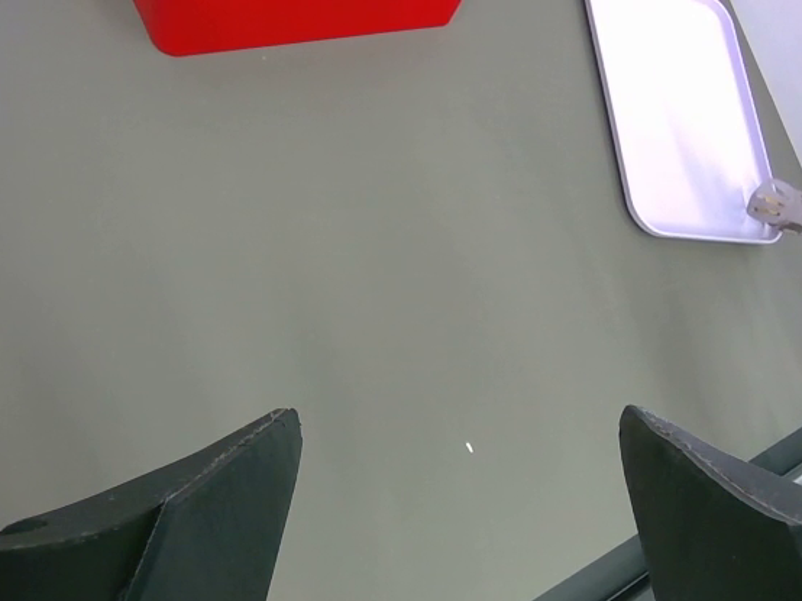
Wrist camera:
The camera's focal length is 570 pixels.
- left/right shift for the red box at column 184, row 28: left by 17.6 cm
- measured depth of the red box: 35.6 cm
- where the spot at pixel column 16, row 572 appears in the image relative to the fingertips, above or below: below
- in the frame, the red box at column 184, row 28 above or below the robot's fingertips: above
